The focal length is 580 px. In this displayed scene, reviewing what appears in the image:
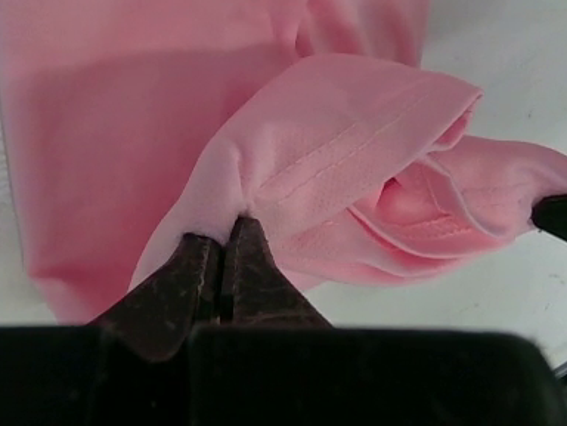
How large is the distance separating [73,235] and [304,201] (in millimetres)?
130

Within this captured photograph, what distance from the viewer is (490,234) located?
21.6cm

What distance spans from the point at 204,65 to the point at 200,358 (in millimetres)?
218

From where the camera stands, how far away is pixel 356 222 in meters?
0.20

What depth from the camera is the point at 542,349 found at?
58.8 cm

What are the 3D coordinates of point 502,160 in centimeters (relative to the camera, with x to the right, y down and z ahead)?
(8.1, -2.0, 21.9)

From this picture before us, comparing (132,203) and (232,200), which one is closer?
(232,200)

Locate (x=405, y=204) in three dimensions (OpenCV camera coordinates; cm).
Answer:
(4.2, -0.3, 20.4)

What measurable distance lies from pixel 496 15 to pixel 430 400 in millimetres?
345

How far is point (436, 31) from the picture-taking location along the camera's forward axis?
0.31m

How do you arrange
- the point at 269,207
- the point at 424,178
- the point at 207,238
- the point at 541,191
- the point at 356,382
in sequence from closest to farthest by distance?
the point at 356,382, the point at 207,238, the point at 269,207, the point at 424,178, the point at 541,191

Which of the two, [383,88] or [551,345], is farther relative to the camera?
[551,345]

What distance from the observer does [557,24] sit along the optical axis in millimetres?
368

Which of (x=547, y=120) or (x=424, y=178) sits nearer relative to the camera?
(x=424, y=178)

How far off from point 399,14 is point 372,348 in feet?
0.93

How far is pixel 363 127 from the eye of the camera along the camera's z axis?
163 mm

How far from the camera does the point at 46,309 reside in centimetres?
25.7

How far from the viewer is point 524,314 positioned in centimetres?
53.0

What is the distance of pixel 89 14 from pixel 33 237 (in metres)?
0.09

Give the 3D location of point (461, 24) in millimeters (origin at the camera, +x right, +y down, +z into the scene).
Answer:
(99, -105, 320)

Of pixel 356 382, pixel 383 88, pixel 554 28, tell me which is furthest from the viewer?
pixel 554 28

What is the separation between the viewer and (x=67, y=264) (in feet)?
0.82

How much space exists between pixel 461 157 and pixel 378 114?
2.20 inches
